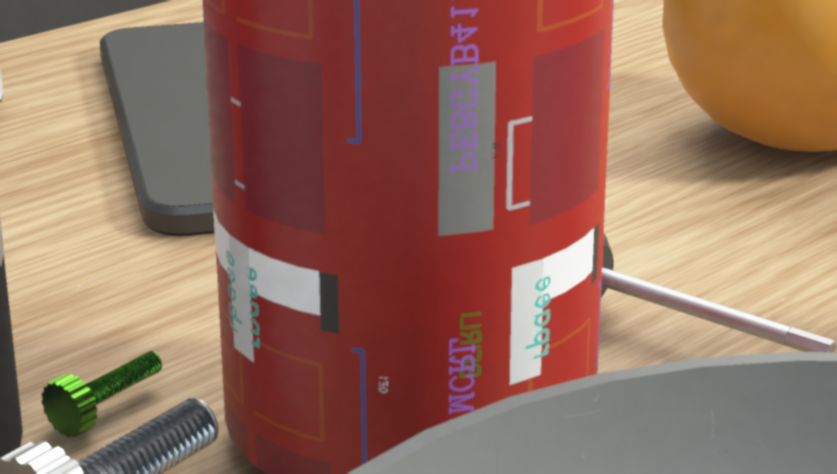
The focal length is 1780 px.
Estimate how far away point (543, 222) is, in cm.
30.9
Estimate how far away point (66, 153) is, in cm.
50.1
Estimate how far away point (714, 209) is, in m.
0.463
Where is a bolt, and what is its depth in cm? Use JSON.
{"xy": [82, 399], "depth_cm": 35.4}
